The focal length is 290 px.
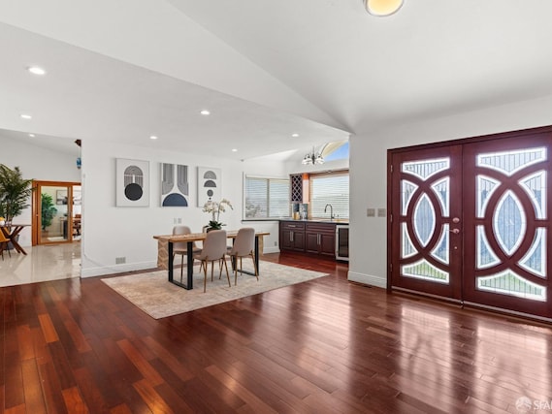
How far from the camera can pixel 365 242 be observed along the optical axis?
15.5 ft

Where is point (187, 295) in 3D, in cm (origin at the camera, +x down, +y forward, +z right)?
(123, 407, -123)

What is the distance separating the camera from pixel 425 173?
4082mm

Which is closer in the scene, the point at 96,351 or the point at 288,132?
the point at 96,351

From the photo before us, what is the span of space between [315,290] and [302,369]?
2190 millimetres

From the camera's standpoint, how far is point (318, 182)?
8125mm

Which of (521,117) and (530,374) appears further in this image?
(521,117)

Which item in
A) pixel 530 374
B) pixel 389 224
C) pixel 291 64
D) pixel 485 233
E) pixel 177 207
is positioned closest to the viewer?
pixel 530 374

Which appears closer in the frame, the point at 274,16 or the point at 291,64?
the point at 274,16

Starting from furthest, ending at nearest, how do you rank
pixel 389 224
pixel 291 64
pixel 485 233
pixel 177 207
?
pixel 177 207 > pixel 389 224 > pixel 485 233 > pixel 291 64

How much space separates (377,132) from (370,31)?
225 cm

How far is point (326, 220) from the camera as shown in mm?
7627

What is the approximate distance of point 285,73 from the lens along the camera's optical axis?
3.20 meters

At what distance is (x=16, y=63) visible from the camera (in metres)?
2.42

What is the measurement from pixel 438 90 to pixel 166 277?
4.79m

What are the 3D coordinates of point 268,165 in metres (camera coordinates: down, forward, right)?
(-1.18, 8.28, -0.22)

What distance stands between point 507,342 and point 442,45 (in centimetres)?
274

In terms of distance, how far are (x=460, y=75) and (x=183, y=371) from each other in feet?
11.8

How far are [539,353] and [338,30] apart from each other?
324cm

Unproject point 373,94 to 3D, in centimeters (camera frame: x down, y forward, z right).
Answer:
(-131, 345, 113)

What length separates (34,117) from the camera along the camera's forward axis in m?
3.90

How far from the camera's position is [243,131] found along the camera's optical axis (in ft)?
15.6

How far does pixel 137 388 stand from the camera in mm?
1983
